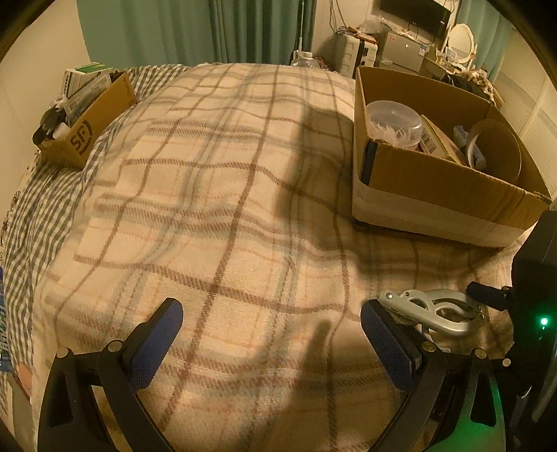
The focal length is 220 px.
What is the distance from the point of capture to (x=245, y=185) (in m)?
0.165

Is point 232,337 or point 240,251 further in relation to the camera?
point 240,251

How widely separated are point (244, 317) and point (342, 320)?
6.9cm

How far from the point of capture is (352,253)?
6.91 inches

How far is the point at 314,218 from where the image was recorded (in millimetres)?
177

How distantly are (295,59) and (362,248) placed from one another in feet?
5.388

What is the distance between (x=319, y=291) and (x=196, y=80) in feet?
1.199

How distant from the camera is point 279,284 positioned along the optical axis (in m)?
0.125

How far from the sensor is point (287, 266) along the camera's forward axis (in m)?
0.135

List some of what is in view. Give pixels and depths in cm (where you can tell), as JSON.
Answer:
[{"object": "clamp", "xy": [431, 311], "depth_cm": 14.0}, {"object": "brown cardboard packet", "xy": [438, 142], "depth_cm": 16.2}, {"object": "clear round plastic tub", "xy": [392, 120]}, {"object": "grey checked sheet", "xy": [37, 216]}, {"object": "cream plaid fleece blanket", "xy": [223, 216], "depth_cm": 14.6}]

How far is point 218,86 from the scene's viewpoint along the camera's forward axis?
27.9 cm

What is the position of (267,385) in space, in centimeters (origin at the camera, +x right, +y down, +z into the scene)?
(-0.5, 8.1, 8.8)

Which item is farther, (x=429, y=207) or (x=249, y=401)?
(x=429, y=207)

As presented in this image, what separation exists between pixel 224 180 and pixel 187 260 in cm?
7.3

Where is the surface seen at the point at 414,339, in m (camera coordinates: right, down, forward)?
(0.057, 0.046, 0.067)

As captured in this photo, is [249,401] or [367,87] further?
[367,87]

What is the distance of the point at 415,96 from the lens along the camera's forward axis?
0.209 meters

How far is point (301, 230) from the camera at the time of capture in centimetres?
16.3
